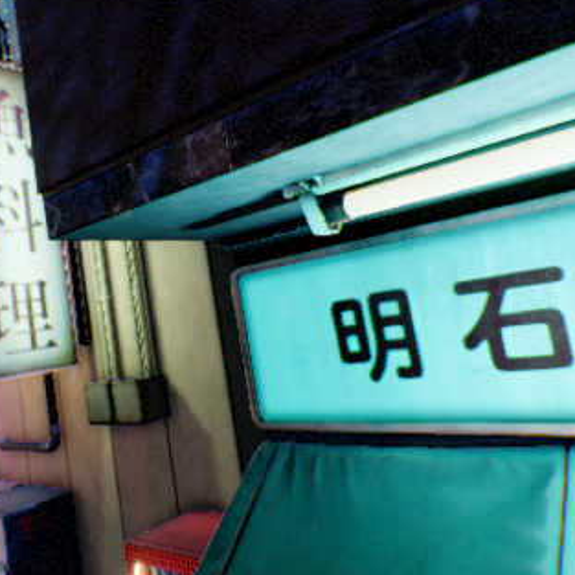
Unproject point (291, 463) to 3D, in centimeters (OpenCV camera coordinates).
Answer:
(-1, 76, 266)

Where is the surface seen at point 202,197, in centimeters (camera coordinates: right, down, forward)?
(-28, -29, 182)

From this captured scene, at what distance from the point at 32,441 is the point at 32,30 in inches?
246

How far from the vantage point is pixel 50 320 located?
5988mm

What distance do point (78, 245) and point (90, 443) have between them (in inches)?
90.9

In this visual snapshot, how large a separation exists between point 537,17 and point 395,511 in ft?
5.84

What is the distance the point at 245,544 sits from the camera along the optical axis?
2.44 meters

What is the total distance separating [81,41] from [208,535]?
4176 millimetres

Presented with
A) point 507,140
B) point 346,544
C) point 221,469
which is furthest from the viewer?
point 221,469

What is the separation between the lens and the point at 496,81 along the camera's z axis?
1.25 meters

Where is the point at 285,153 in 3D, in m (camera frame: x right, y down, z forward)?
(-0.02, -0.34, 1.48)

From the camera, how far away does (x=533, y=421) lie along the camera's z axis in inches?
85.1

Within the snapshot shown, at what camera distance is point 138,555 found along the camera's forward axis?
485cm

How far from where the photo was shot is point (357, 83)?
4.43ft

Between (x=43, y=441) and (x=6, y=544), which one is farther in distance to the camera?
(x=43, y=441)

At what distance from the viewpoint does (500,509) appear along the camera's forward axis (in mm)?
2136

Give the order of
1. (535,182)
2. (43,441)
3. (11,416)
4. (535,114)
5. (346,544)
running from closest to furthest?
(535,114) → (535,182) → (346,544) → (43,441) → (11,416)

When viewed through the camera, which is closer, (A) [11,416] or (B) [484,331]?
(B) [484,331]

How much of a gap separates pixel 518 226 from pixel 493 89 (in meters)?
0.95

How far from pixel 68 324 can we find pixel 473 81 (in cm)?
574

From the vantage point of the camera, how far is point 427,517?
226cm

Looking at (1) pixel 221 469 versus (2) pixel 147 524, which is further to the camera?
(2) pixel 147 524

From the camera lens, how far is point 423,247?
2337 mm
